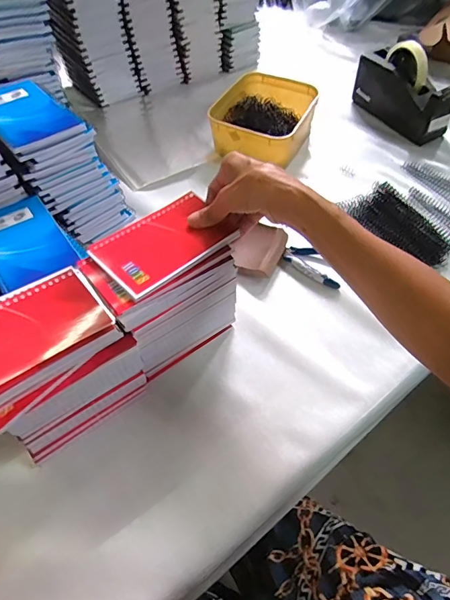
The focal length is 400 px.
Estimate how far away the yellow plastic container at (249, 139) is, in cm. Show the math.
Edges: (209, 109), (310, 131)
True size ≈ 19.3 cm
Size in the image = sqrt((310 - 209)^2 + (131 - 109)^2) = 103 px
Depth = focal length * true size / size in the image = 400 * 19.3 / 103 = 75.0 cm
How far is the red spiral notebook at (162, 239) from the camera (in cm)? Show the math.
Edges: (116, 283), (229, 222)
True size ≈ 13.2 cm
Size in the image = sqrt((229 - 116)^2 + (283 - 222)^2) = 128 px
Depth = focal length * true size / size in the image = 400 * 13.2 / 128 = 41.2 cm
